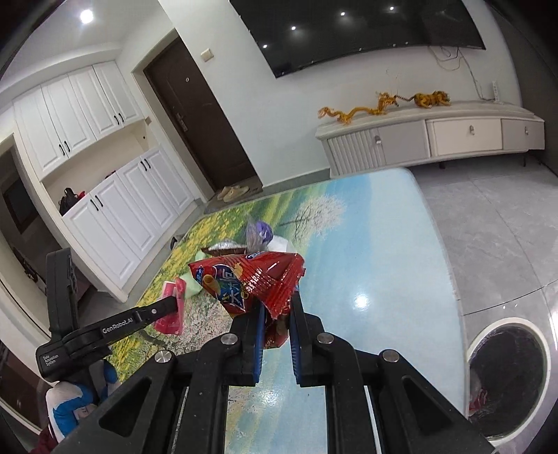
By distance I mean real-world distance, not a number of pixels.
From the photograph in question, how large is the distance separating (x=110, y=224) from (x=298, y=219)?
1889 mm

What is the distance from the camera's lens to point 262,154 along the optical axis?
1.54 m

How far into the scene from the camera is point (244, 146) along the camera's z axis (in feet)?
4.99

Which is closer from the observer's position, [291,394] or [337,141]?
[291,394]

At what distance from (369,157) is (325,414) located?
120.8cm

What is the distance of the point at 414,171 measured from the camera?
3.674 ft

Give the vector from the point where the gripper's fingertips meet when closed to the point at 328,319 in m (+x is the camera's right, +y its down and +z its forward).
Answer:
(0.055, 0.043, 0.083)

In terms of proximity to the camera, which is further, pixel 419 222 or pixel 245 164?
pixel 245 164

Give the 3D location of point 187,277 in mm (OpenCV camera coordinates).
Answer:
(-146, 55, 333)

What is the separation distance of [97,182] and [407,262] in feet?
8.05

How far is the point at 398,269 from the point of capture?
0.21 meters

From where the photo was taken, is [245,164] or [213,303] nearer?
[213,303]

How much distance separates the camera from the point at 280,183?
5.462 ft

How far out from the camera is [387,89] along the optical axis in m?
0.94

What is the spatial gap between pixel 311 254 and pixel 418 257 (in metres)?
0.15

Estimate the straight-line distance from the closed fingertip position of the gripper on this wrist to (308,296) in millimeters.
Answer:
127

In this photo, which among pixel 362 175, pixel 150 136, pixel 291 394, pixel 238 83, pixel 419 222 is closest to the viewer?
pixel 291 394

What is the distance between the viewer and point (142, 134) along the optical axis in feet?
6.57

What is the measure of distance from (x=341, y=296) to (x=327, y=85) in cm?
135.7

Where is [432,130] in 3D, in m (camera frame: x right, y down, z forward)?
(0.862, -0.619, 0.819)

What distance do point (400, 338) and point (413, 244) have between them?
0.12 metres

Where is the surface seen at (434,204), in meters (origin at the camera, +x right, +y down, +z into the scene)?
(0.802, -0.200, 0.858)

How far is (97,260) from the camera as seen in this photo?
1.35 metres

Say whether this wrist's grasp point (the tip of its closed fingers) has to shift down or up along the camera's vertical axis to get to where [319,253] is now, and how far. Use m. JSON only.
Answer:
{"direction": "up", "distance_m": 0.023}

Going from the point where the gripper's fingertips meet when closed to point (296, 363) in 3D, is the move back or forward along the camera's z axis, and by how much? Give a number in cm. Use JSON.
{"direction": "back", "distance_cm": 5.8}

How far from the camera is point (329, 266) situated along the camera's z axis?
0.27 m

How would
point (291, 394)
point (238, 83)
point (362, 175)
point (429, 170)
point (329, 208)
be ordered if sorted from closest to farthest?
point (291, 394) → point (329, 208) → point (362, 175) → point (429, 170) → point (238, 83)
